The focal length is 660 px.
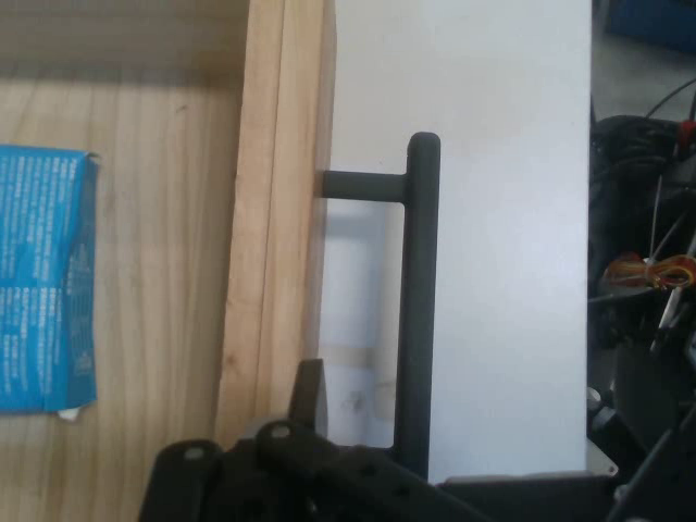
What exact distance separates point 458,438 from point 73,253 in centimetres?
22.1

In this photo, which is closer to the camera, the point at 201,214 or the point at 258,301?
the point at 258,301

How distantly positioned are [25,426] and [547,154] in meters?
0.32

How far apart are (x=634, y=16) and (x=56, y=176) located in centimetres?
89.2

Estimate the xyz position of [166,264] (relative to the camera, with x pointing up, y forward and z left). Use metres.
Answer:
(-0.003, 0.354, 0.097)

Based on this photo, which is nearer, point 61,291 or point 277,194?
point 277,194

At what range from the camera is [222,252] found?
13.98 inches

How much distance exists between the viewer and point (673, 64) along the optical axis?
973mm

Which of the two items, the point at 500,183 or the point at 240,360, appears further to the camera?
the point at 500,183

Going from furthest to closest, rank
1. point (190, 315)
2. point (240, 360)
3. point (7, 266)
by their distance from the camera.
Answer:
1. point (190, 315)
2. point (7, 266)
3. point (240, 360)

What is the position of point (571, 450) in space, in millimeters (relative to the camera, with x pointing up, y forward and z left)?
(-103, 359, -120)

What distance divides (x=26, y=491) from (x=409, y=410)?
0.662 feet

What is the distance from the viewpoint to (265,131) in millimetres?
270

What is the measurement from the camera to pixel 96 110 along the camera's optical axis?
364 mm

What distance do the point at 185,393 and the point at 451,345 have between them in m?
0.15

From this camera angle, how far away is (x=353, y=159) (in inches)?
14.94

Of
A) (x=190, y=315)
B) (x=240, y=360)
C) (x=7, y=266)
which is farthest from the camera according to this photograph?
(x=190, y=315)

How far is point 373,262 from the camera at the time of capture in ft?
1.23

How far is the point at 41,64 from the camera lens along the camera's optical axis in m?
0.37

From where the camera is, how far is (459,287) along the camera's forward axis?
0.37 meters

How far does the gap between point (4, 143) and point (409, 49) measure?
0.23 m

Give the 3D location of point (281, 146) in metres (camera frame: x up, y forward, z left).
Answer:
(0.047, 0.268, 0.028)

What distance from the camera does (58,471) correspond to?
1.115 feet
